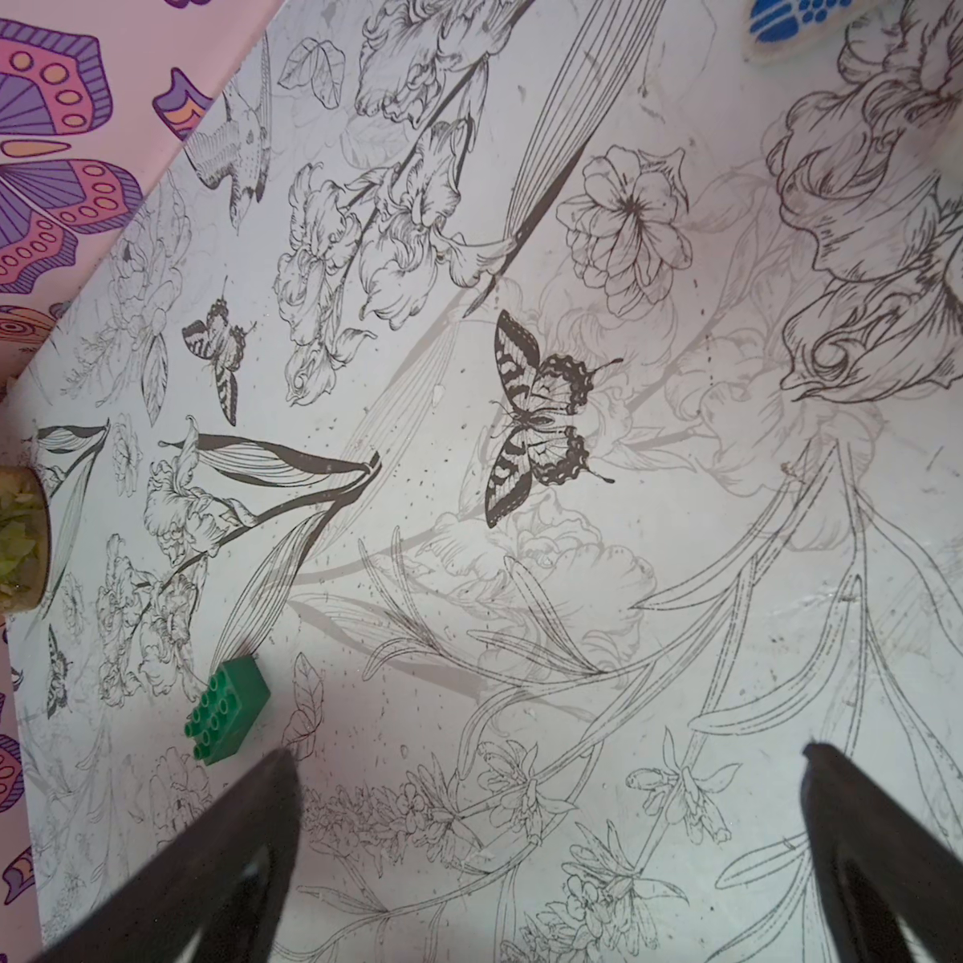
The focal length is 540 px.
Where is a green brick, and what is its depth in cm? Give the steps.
Pixel: (221, 717)
Endpoints: (202, 695), (252, 725)
Apparent span = sqrt((252 - 202)^2 + (725 - 695)^2) = 58 px
Real span ≈ 3.6 cm
Distance = focal length * real span / apparent span = 540 * 3.6 / 58 = 33.5 cm
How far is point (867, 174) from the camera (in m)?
0.17
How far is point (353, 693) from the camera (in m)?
0.30
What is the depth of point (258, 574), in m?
0.35
